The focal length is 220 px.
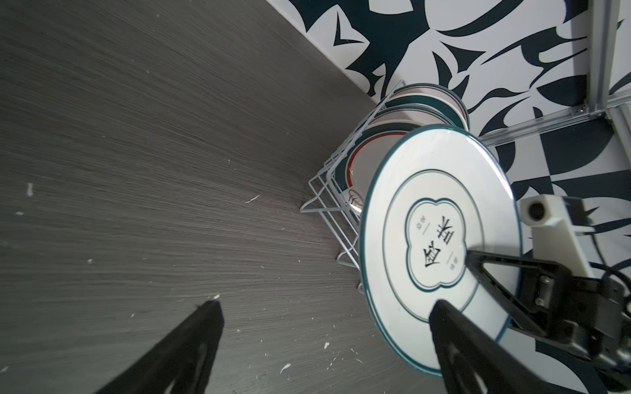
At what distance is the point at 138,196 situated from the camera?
21.7 cm

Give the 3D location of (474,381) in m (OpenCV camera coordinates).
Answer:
(0.053, 0.062, 0.076)

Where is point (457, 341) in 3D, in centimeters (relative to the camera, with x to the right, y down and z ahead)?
(4.7, 4.9, 7.7)

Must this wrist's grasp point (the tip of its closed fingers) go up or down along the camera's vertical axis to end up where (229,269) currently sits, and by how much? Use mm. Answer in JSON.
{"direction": "down", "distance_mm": 39}

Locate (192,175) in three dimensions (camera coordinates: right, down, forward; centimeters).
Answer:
(-14.9, -1.5, 25.4)

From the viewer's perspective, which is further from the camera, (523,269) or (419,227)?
(523,269)

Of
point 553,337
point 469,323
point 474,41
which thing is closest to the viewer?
point 469,323

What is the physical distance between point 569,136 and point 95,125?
100.9 cm

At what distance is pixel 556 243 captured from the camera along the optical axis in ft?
0.735

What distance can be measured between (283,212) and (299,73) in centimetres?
25.0

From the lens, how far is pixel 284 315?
30.1cm

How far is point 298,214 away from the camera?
1.152ft

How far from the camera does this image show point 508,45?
0.475 metres

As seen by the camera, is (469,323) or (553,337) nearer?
(469,323)

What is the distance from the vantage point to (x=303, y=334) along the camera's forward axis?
12.47 inches

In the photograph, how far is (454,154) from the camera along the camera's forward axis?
0.205 m

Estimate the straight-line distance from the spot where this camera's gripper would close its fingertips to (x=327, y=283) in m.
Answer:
0.286

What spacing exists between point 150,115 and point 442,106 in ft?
1.300

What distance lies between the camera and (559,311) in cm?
19.7

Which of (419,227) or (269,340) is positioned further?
(269,340)

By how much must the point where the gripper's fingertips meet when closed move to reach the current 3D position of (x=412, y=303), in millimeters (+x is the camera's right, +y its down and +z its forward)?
(75, 38, 86)

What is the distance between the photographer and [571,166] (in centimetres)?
60.8

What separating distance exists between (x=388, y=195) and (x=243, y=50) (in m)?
0.313

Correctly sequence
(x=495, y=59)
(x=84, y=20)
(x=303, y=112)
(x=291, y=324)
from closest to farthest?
(x=84, y=20)
(x=291, y=324)
(x=303, y=112)
(x=495, y=59)

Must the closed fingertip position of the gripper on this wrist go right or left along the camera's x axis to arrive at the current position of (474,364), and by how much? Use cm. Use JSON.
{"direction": "right", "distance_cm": 4.8}

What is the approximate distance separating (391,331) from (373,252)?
0.055 meters

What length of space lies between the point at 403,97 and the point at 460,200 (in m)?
0.196
